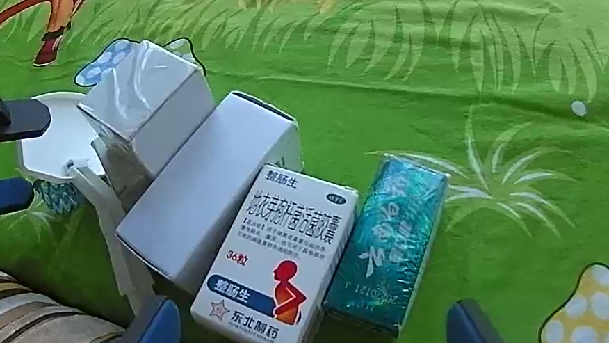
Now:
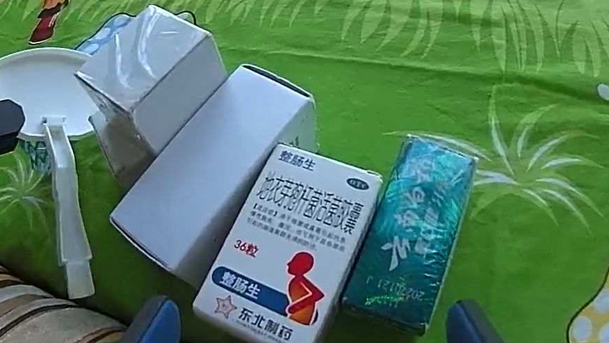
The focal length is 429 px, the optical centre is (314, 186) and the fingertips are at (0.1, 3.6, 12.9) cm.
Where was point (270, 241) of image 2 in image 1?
[258, 251]
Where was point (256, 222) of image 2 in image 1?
[245, 235]
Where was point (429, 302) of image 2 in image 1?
[402, 306]
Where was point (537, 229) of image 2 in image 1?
[510, 239]
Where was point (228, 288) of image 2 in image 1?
[221, 293]
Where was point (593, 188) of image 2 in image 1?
[565, 201]
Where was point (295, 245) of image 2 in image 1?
[280, 255]
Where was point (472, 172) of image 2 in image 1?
[444, 187]
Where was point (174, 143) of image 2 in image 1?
[170, 166]
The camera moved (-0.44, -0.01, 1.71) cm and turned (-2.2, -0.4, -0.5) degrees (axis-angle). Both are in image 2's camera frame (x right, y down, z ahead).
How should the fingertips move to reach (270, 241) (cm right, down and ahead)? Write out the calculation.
Match in image 1: (258, 251)
Lens distortion: small
Without the rotation = (258, 251) rotated by (2.2, 0.4, 0.5) degrees = (261, 234)
Parallax in x = 261 - 270 = -9 px, too small to triangulate
Depth ≈ 13.8 cm
Right of the camera = (x - centre x) · depth / focal length = (270 - 314) · 13.8 / 429 = -1.4 cm
Down from the camera = (y - centre y) · depth / focal length = (241 - 186) · 13.8 / 429 = 1.8 cm
From the fingertips = (right, down, depth) - fingertips = (-1.4, 1.8, 13.8) - (0.1, 3.6, 12.9) = (-1.5, -1.8, 0.9) cm
Would closing now pinch that exact spot? maybe
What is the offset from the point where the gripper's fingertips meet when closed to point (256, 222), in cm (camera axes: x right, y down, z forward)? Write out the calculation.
Match in image 1: (245, 235)
Lens distortion: small
Without the rotation = (245, 235) rotated by (2.2, 0.4, 0.5) degrees = (248, 218)
Parallax in x = 248 - 256 = -8 px, too small to triangulate
Depth ≈ 14.2 cm
Right of the camera = (x - centre x) · depth / focal length = (256 - 314) · 14.2 / 429 = -1.9 cm
Down from the camera = (y - centre y) · depth / focal length = (222 - 186) · 14.2 / 429 = 1.2 cm
From the fingertips = (right, down, depth) - fingertips = (-1.9, 1.2, 14.2) - (0.1, 3.6, 12.9) = (-2.0, -2.4, 1.3) cm
Would closing now pinch that exact spot? no
